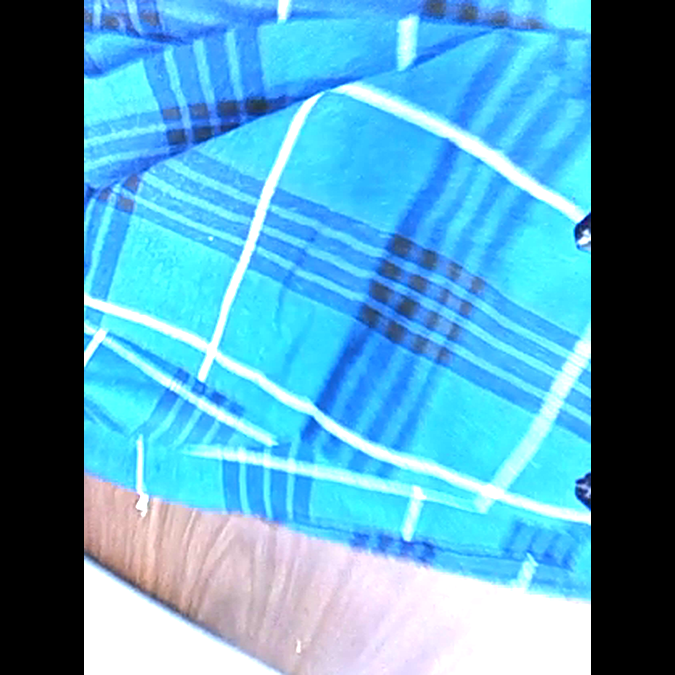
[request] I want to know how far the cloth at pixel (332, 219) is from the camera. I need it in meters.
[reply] ~0.166 m
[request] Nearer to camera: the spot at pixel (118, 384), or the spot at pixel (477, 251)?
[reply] the spot at pixel (477, 251)
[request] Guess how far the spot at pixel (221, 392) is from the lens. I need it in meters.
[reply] ~0.205 m
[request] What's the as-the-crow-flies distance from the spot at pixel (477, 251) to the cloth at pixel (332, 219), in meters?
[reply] ~0.047 m
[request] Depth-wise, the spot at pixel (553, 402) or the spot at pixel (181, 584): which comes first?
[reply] the spot at pixel (553, 402)
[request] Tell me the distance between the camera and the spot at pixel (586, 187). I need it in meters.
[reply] ~0.155 m
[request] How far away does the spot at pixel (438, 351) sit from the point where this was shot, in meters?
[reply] ~0.185 m
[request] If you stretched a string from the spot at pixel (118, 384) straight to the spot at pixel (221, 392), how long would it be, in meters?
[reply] ~0.045 m
